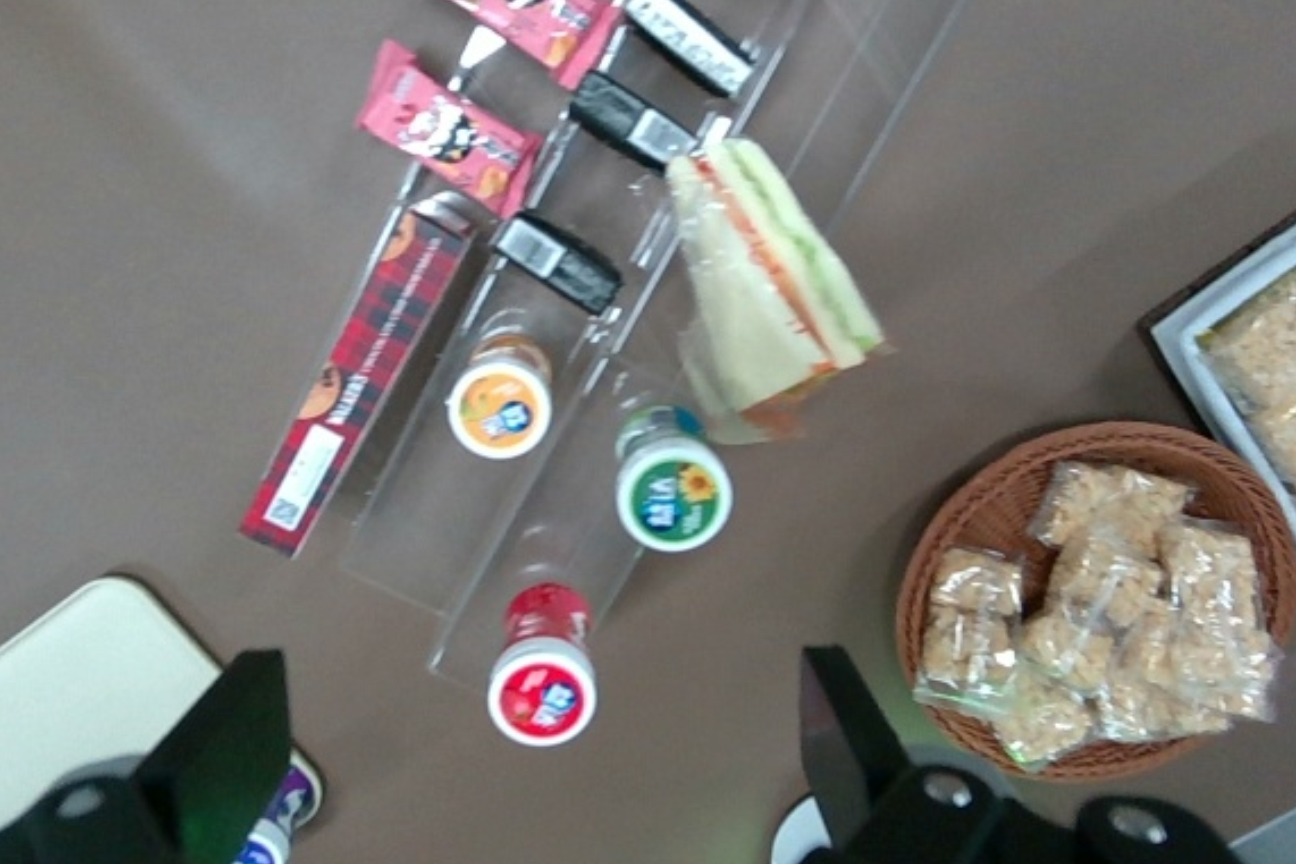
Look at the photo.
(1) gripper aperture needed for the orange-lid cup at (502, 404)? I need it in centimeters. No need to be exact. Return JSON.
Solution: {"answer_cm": 6}
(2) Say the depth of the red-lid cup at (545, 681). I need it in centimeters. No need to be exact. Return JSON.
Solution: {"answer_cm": 45}
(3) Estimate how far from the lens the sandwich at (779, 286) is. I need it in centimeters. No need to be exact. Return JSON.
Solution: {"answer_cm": 41}
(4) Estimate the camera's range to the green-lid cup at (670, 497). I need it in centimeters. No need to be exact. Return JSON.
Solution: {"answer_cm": 42}
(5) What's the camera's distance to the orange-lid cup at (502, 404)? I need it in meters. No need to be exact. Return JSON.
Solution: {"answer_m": 0.48}
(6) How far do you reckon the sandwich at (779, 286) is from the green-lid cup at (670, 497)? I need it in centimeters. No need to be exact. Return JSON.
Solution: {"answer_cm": 11}
